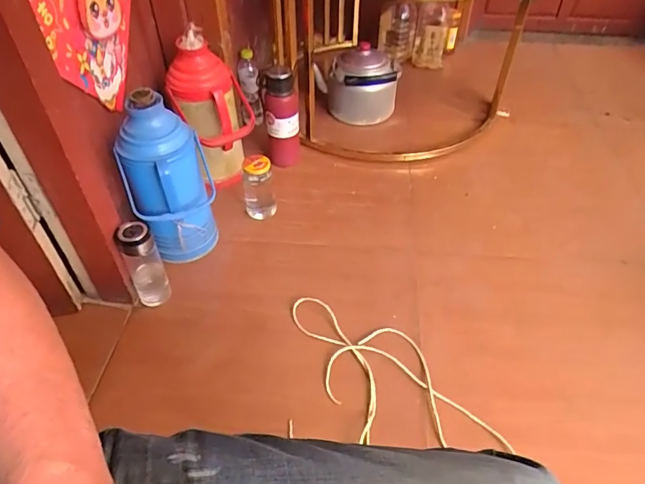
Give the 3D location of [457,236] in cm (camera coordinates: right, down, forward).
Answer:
(31.8, -1.3, 112.4)

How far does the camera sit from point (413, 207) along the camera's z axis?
1.185 metres

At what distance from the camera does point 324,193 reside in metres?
1.234

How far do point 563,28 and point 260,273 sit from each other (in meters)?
1.776

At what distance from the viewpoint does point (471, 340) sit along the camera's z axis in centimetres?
91.5

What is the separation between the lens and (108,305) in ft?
3.269

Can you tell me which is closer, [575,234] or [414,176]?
[575,234]

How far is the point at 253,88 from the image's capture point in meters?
1.334

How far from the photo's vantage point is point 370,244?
1.117 m

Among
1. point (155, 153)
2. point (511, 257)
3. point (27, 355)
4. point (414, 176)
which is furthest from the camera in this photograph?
point (414, 176)

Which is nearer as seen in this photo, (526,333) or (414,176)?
(526,333)

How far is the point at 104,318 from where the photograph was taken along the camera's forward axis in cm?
100.6

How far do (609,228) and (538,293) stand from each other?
0.308 meters

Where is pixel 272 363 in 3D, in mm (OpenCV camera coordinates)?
(-93, 226, 883)

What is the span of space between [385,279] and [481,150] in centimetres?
57.4

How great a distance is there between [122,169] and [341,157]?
24.02 inches

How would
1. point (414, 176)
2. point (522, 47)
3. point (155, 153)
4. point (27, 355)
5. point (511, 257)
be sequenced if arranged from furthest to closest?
point (522, 47)
point (414, 176)
point (511, 257)
point (155, 153)
point (27, 355)

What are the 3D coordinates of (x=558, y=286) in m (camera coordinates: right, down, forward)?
(0.509, 0.095, 1.024)

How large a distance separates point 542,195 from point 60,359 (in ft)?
3.830

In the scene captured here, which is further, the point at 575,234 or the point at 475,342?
the point at 575,234

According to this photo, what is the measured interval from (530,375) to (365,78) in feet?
2.974

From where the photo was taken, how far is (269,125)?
1.213 m

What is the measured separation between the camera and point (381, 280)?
1.026m
